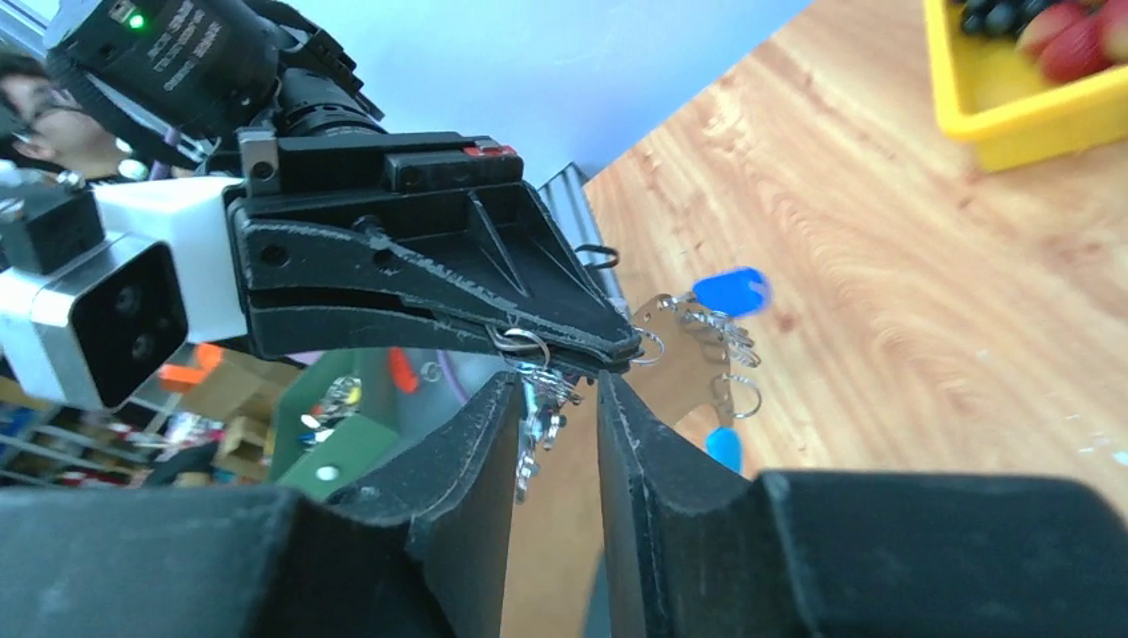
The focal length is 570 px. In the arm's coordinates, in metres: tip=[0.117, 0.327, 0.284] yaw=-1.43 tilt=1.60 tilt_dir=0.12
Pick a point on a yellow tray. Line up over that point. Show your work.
Yellow tray: pixel (1027, 120)
Where the gripper would land: (857, 613)
Gap right in the picture ≈ 0.193 m
Gap up in the picture ≈ 0.220 m
Picture right, in the arm's axes = (cos(yaw), sin(yaw)) = (cos(-1.43), sin(-1.43)) = (0.140, -0.990)
Picture up, in the arm's axes = (-sin(yaw), cos(yaw)) = (0.990, 0.140)
Move = gap right · picture right + gap up · picture up = 0.193 · (0.140, -0.990) + 0.220 · (0.990, 0.140) = (0.245, -0.160) m
New position = tip + move = (0.117, 0.327) + (0.245, -0.160) = (0.362, 0.167) m
Distance to move = √(0.245² + (-0.160)²) = 0.293 m
Lined up already (within 0.02 m)? 0.293 ≥ 0.02, so no
